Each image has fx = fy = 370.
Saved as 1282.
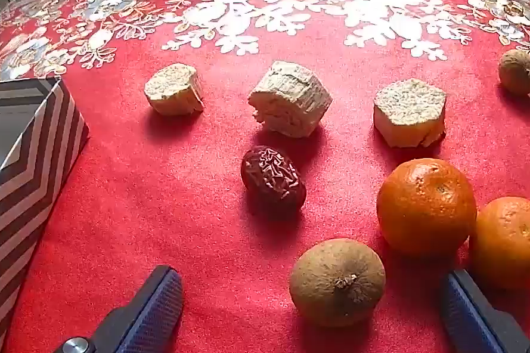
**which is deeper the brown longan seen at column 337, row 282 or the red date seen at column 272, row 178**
the red date

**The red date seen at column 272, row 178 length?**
approx. 28 mm

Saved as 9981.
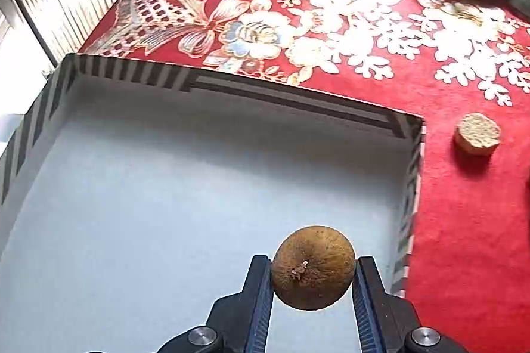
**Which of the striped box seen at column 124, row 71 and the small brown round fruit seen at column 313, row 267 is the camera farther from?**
the striped box

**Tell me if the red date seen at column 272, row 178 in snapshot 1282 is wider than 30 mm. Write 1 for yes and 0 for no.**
0

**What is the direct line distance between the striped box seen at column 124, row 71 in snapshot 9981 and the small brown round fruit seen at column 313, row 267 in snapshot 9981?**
approx. 172 mm

